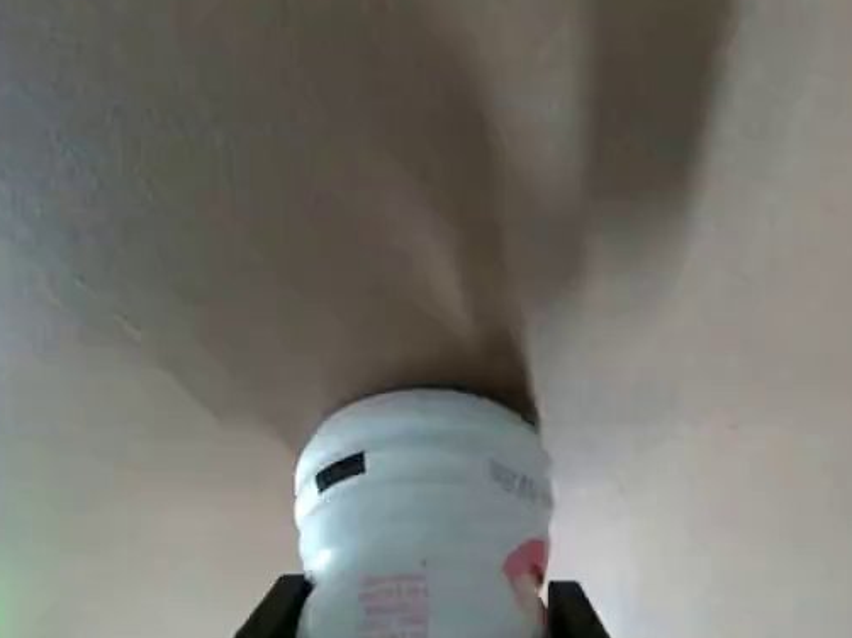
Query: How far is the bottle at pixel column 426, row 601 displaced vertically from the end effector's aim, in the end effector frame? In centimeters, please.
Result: up: 1.9 cm
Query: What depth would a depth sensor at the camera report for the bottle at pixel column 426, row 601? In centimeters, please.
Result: 11.5 cm
